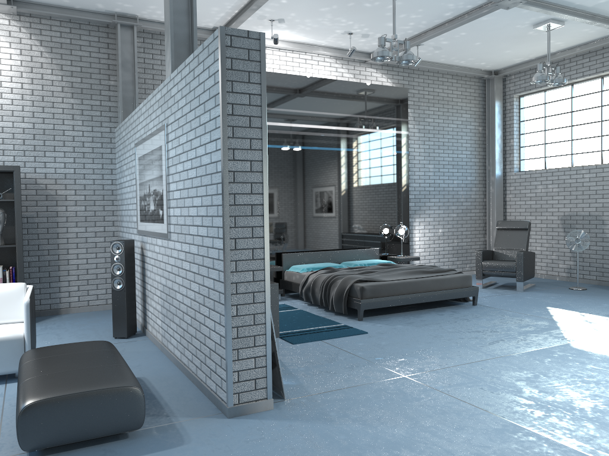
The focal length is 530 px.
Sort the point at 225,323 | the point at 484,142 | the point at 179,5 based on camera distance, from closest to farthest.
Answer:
the point at 225,323 → the point at 179,5 → the point at 484,142

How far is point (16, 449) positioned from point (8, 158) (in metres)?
4.79

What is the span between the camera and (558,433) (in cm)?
309

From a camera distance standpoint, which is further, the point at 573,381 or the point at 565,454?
the point at 573,381

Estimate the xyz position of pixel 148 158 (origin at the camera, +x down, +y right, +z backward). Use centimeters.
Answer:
(-70, -156, -528)

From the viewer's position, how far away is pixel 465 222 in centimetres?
1038

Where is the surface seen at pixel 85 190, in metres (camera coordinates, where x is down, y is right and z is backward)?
(-0.51, -2.96, -7.14)

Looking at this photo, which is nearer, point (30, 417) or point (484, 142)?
point (30, 417)

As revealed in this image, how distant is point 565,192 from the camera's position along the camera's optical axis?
9.29 metres

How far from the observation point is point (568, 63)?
917 centimetres

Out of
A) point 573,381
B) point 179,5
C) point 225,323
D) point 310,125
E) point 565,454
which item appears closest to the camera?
point 565,454

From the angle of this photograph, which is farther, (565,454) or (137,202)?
(137,202)

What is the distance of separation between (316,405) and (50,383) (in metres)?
1.67

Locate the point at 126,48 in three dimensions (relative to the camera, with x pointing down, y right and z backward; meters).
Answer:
(-2.44, -2.41, -7.14)

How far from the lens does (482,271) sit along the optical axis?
862 centimetres

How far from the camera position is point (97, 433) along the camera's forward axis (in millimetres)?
2995

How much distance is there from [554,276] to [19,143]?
29.0 feet

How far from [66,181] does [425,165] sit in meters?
6.16

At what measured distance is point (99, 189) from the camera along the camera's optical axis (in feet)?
23.7

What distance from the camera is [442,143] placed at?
10060mm

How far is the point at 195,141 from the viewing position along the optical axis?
3.87 m

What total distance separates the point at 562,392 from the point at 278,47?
6377 millimetres

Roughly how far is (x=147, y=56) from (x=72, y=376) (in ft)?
18.0
